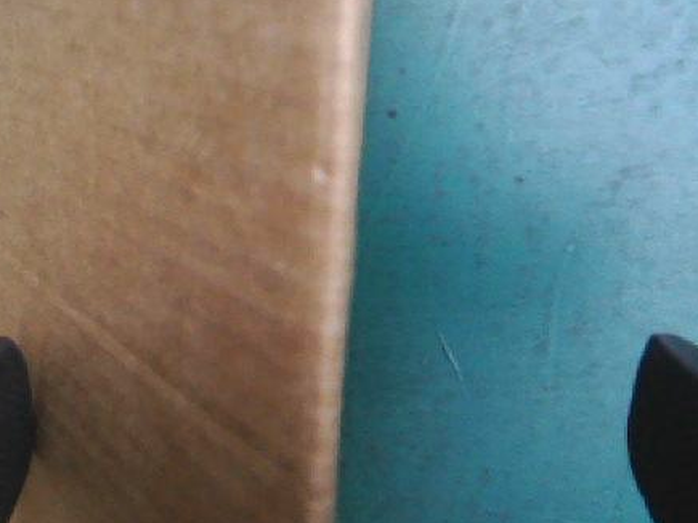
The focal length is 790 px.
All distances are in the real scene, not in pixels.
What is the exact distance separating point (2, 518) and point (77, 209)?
0.147ft

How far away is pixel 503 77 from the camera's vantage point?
0.17m

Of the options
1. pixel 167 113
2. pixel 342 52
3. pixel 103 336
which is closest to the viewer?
pixel 342 52

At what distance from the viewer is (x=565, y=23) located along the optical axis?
167mm

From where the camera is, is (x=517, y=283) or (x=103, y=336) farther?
(x=517, y=283)

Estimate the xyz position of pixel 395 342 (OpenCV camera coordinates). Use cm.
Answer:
(1.1, 1.9, 18.6)

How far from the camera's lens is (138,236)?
0.317 feet

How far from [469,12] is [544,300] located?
6.6 cm

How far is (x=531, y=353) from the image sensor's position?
184 millimetres

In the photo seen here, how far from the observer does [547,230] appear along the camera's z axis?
17.7cm

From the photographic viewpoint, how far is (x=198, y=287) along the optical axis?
3.39 inches

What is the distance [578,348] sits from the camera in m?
0.18

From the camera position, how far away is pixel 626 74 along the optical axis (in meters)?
0.17

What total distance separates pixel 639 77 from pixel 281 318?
0.407 ft

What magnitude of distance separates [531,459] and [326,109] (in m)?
0.14

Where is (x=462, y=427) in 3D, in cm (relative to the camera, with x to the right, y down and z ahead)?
(2.6, 3.8, 18.9)

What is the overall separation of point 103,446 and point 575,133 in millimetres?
116

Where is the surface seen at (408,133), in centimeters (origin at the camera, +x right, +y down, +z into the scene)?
(1.3, -2.8, 17.5)

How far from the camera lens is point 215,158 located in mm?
80

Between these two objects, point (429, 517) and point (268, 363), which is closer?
point (268, 363)

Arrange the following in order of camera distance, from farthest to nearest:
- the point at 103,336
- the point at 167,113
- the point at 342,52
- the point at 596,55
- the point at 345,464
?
the point at 345,464 > the point at 596,55 > the point at 103,336 > the point at 167,113 > the point at 342,52

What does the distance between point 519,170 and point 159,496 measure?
0.357ft

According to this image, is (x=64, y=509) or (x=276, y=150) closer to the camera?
(x=276, y=150)
